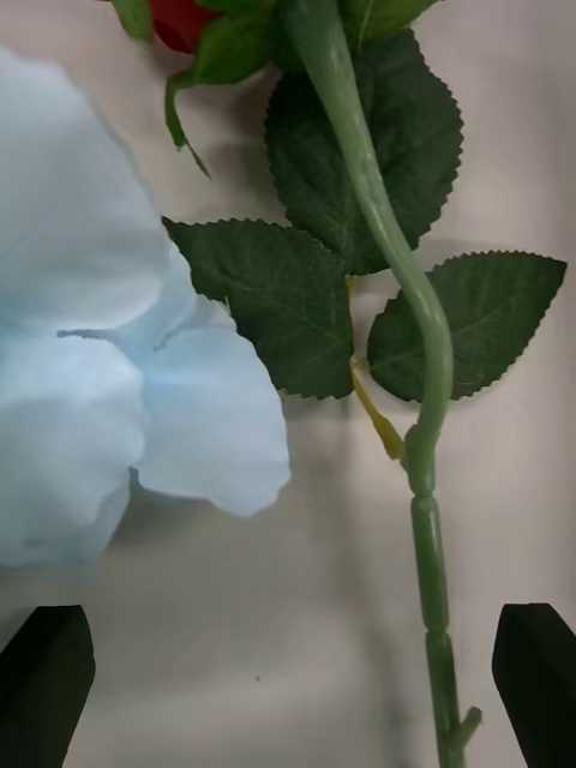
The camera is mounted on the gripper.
**Measure the width of the broad green leaf seen at (294, 305) from the image.**
2.4 cm or so.

**Check the length of the broad green leaf seen at (294, 305).**
I make the broad green leaf seen at (294, 305) about 4.4 cm.

**Which one is more distant from the lens: the thick green flower stem or the broad green leaf seen at (294, 305)?**
The broad green leaf is further away.

